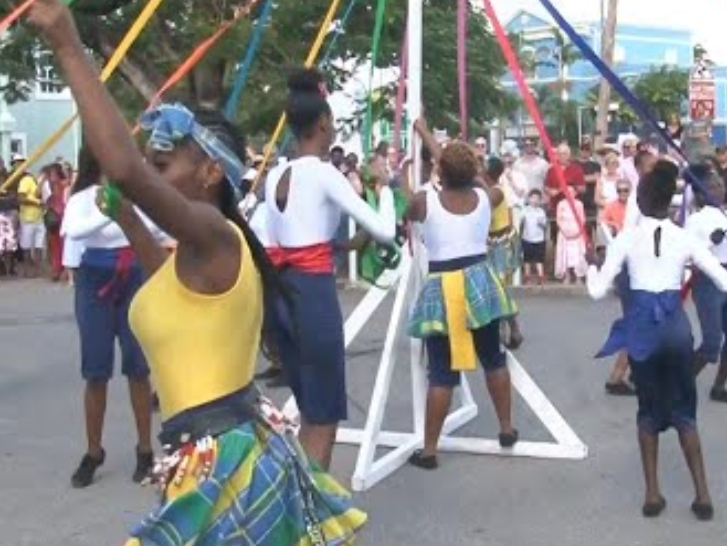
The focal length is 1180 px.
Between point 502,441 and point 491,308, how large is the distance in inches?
35.0

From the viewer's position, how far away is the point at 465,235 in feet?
21.7

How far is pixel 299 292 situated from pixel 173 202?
2613 millimetres

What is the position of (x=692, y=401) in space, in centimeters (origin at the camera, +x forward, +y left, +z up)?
(574, -161, -63)

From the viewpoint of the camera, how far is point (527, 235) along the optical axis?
50.2 feet

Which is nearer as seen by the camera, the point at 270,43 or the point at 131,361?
the point at 131,361

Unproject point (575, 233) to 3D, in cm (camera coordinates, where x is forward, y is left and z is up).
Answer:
(1468, -266, 49)

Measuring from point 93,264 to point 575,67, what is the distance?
56341mm

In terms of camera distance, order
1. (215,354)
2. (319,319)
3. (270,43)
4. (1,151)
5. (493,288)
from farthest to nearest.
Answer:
(1,151), (270,43), (493,288), (319,319), (215,354)

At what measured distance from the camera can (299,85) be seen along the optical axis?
17.1ft

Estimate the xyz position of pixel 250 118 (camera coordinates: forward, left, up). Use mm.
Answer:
(18358, 1739, 2393)

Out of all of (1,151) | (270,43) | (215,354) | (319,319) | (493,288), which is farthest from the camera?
(1,151)

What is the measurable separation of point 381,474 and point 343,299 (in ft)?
25.5

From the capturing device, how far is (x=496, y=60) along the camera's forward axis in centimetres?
2461

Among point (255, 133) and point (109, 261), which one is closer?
point (109, 261)

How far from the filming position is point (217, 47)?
16.1m

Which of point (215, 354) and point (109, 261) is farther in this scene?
point (109, 261)

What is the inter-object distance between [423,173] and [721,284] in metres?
2.34

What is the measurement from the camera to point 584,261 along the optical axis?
15106 mm

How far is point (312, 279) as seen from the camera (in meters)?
5.32

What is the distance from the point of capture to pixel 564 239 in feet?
49.6

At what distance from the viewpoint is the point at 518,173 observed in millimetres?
14846

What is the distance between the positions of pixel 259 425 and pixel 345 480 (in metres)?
3.52
